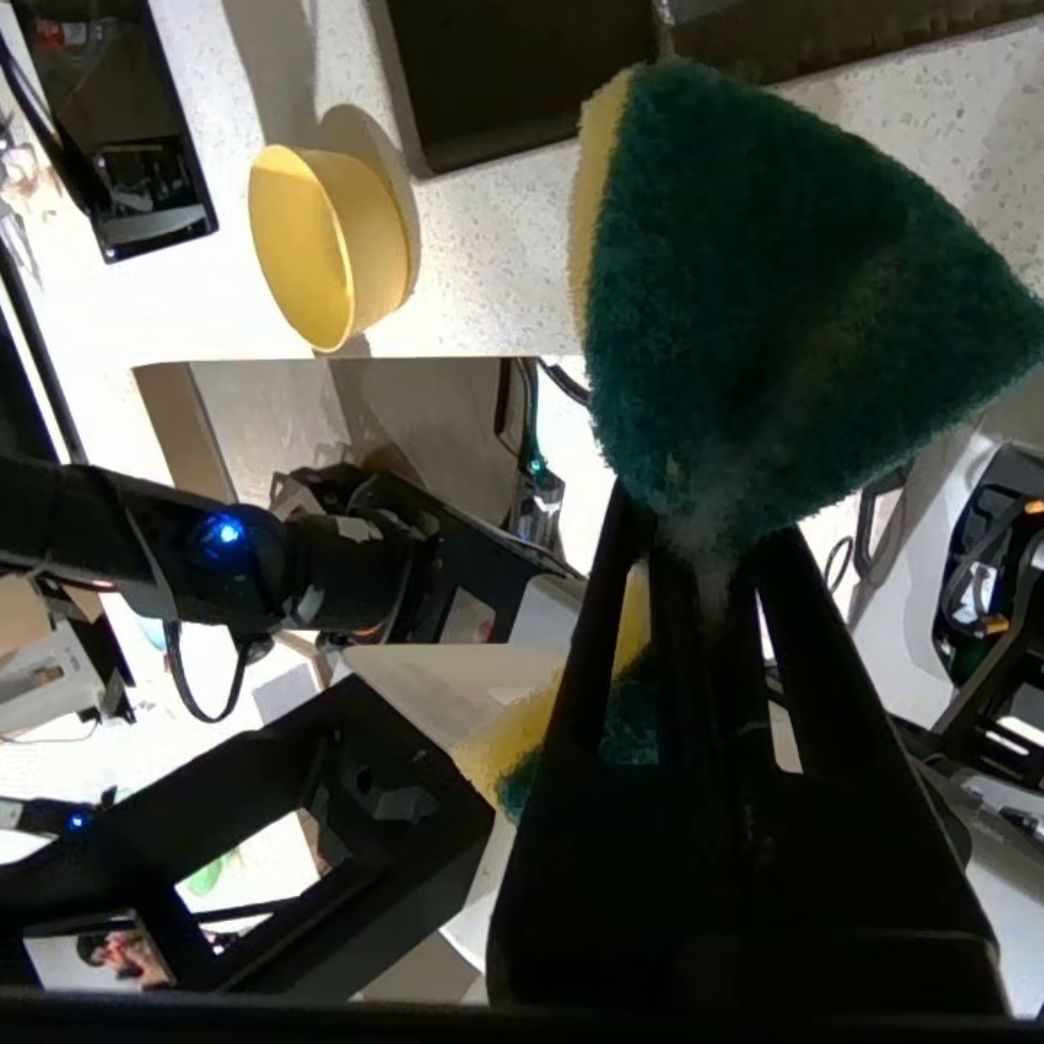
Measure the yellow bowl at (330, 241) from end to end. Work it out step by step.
True span ≈ 10.3 cm
Edge pixels: (300, 150), (361, 331)
Span in the image = sqrt((361 - 300)^2 + (331 - 150)^2) = 191 px
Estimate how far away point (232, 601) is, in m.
0.579
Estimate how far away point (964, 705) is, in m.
0.948
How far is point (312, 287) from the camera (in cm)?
58.9
